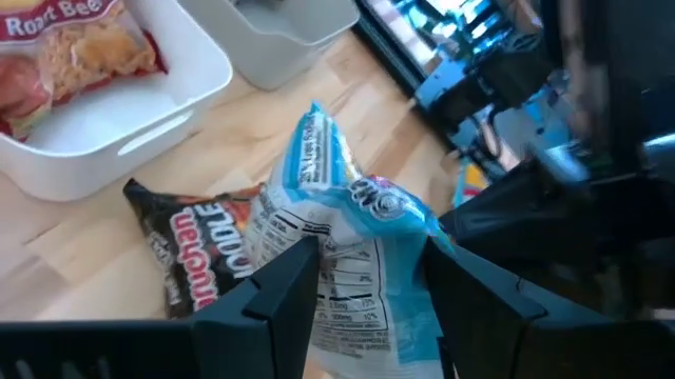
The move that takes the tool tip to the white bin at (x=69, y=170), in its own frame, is 15.4 cm to the left, 0.6 cm up and 7.5 cm forward.
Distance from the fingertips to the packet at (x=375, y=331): 2.4 cm.
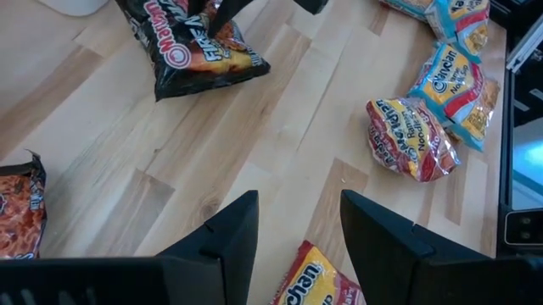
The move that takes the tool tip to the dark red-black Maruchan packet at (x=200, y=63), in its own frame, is 8.0 cm to the left, 4.9 cm up and 17.6 cm forward.
